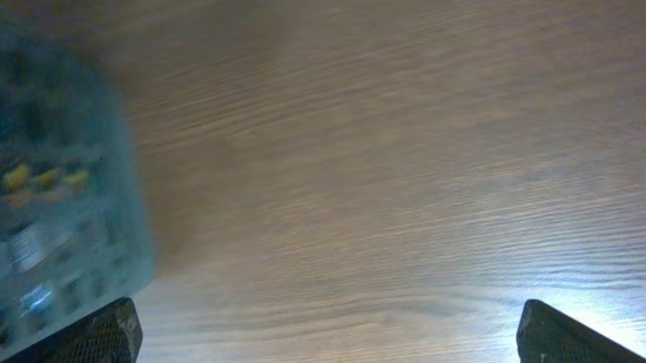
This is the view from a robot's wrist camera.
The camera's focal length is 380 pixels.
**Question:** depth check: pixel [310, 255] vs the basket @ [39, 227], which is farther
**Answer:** pixel [310, 255]

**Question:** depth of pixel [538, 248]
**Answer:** 27 centimeters

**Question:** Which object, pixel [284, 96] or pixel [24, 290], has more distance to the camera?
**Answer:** pixel [284, 96]

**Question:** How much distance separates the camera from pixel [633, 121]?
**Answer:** 25 centimeters

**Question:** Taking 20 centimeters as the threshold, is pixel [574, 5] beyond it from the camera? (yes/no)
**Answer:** yes

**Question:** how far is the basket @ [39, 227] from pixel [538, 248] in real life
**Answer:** 32 centimeters

